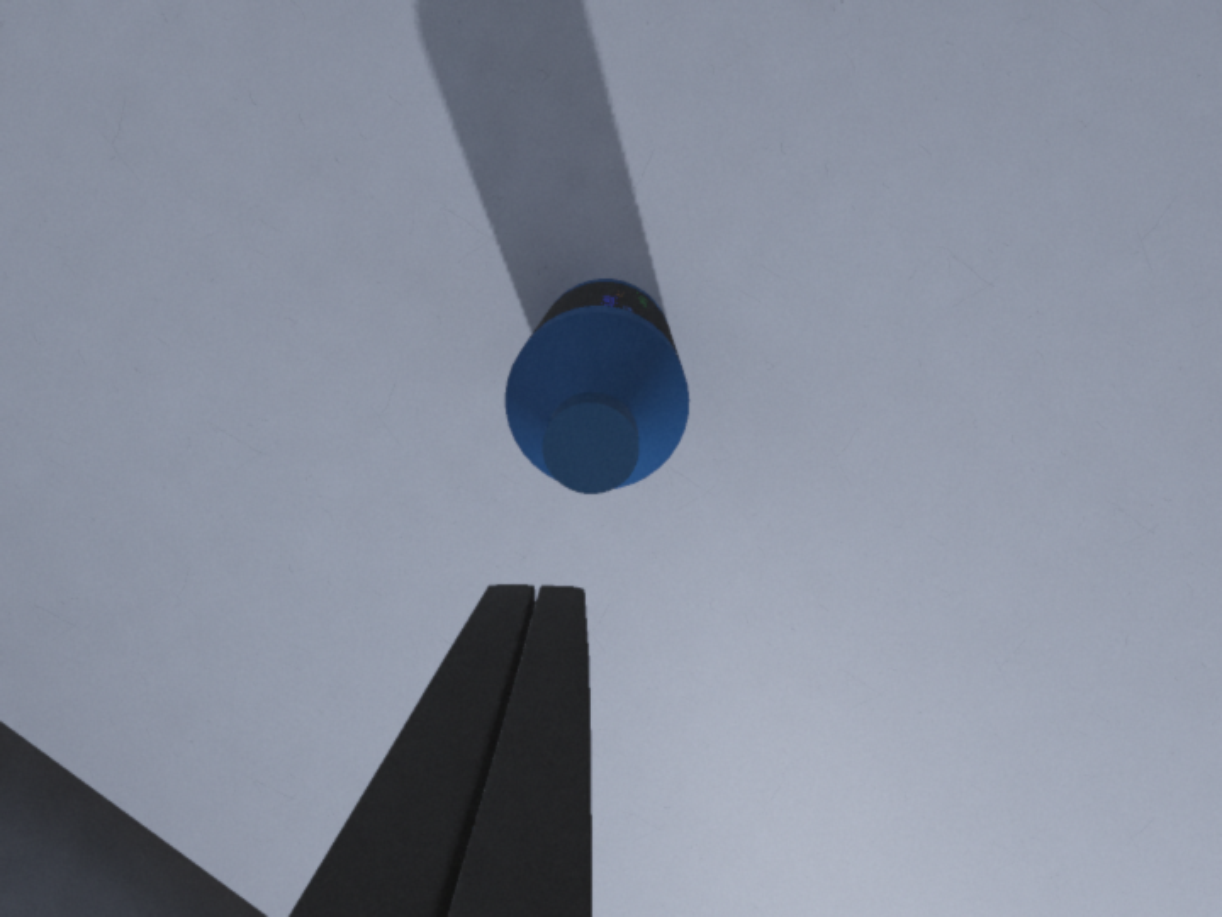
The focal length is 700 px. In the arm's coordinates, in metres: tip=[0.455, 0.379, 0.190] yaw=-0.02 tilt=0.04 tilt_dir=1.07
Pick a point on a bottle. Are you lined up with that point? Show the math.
Bottle: at (599, 376)
Where the gripper would land: (581, 403)
Error right in the image ≈ 0.005 m
Error up in the image ≈ 0.003 m
Image right, in the arm's axes = (cos(yaw), sin(yaw)) = (cos(-0.02), sin(-0.02)) = (1.000, -0.020)
Image up, in the arm's axes = (-sin(yaw), cos(yaw)) = (0.020, 1.000)
Move = error right × image right + error up × image up = 0.005 × (1.000, -0.020) + 0.003 × (0.020, 1.000) = (0.005, 0.003) m
Goal = tip + move = (0.455, 0.379) + (0.005, 0.003) = (0.460, 0.382) m
Length of the move = √(0.005² + 0.003²) = 0.006 m
Lined up (within 0.02 m)? 0.006 < 0.02, so yes
